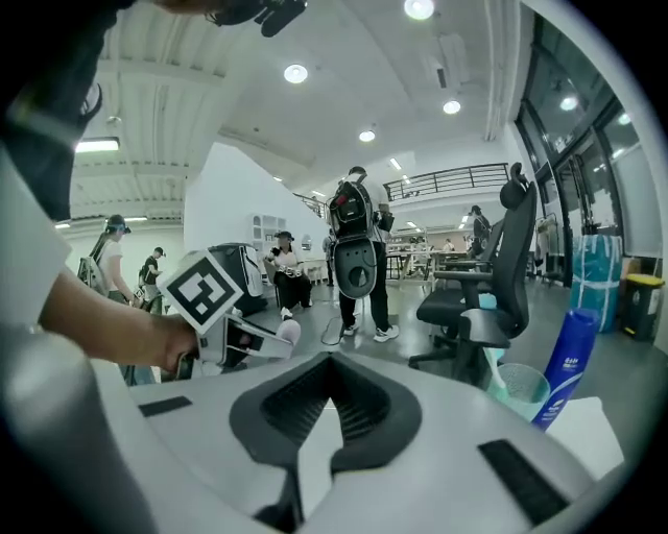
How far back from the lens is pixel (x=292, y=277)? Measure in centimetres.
202.7
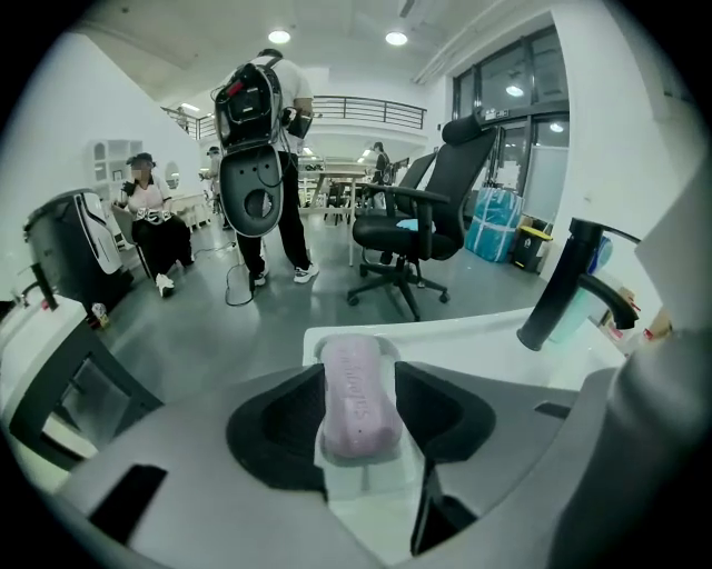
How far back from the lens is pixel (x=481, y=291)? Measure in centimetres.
115.2
